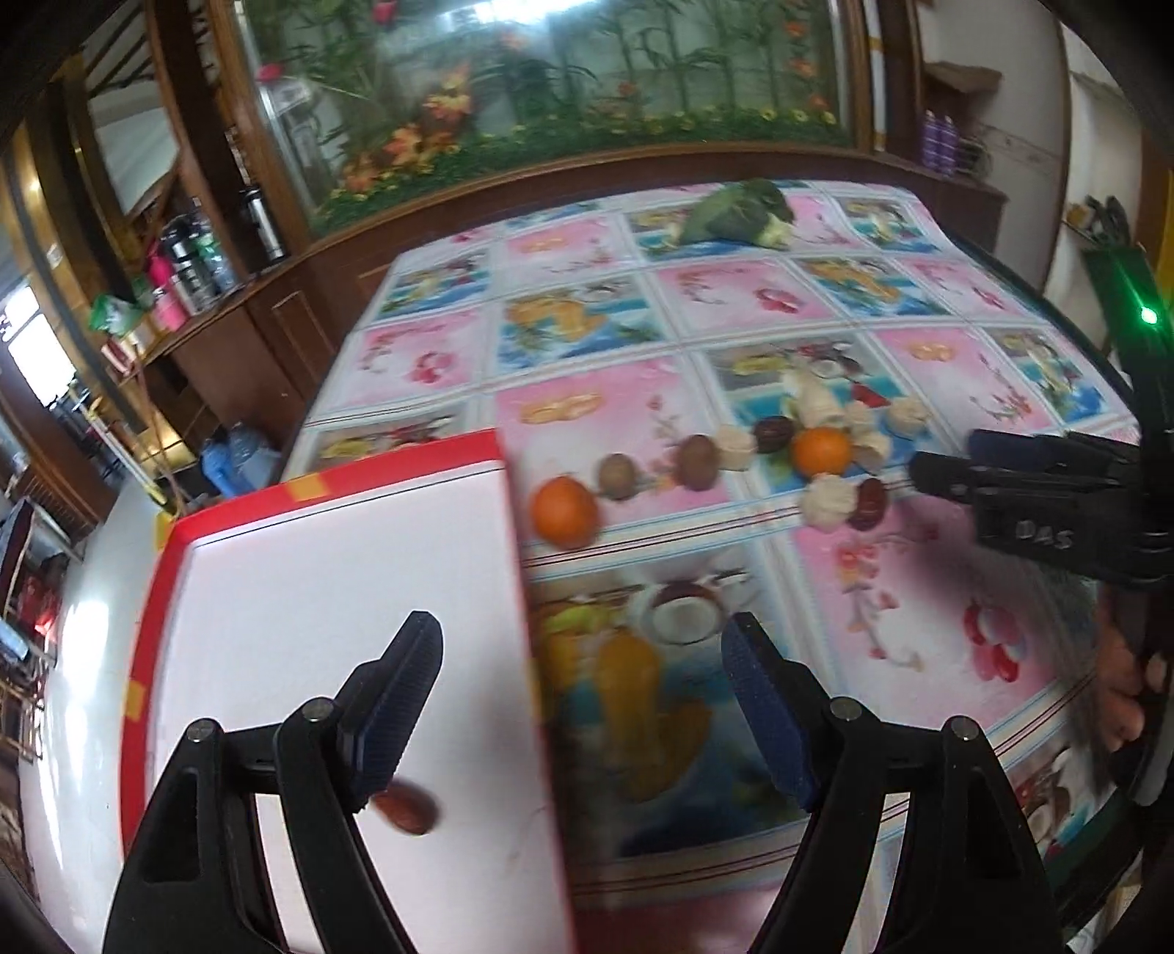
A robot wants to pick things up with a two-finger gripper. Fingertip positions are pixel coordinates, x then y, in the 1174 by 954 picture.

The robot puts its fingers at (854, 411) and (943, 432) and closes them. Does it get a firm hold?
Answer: No

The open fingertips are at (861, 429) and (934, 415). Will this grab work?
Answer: No

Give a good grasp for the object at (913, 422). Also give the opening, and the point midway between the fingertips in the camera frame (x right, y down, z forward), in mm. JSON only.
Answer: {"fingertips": [[870, 405], [937, 440]], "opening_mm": 48, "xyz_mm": [190, -44, 217]}

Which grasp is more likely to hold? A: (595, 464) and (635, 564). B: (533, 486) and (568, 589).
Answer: B

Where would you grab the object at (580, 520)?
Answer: [[549, 475], [577, 592]]

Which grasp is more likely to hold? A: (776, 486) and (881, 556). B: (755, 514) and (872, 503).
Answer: A

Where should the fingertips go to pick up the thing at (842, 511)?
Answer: [[768, 456], [904, 517]]

